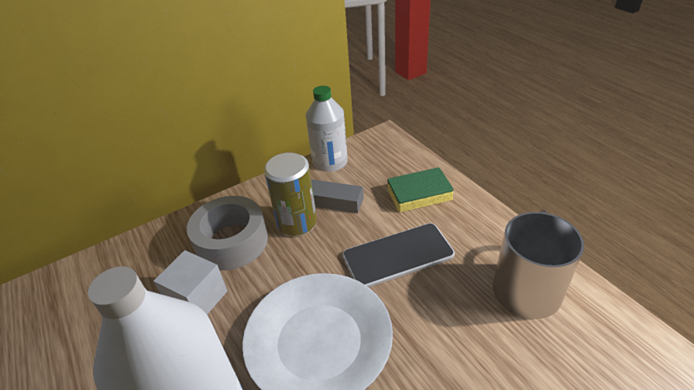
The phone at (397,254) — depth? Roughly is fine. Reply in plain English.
From where the picture was taken, the phone at (397,254) is about 70 cm away.
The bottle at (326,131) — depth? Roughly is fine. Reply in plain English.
From where the picture was taken, the bottle at (326,131) is about 81 cm away.
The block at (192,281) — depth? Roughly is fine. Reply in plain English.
From where the picture was taken, the block at (192,281) is about 62 cm away.
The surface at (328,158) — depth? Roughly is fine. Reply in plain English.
From where the picture was taken, the surface at (328,158) is about 84 cm away.
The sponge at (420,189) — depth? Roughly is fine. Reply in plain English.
From where the picture was taken, the sponge at (420,189) is about 77 cm away.
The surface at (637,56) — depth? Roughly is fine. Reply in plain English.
From where the picture was taken, the surface at (637,56) is about 235 cm away.
